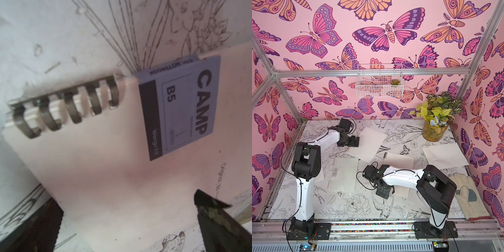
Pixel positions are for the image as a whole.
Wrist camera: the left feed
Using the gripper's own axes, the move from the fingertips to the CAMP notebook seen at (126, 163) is 0.002 metres left, 0.024 metres up and 0.010 metres forward.
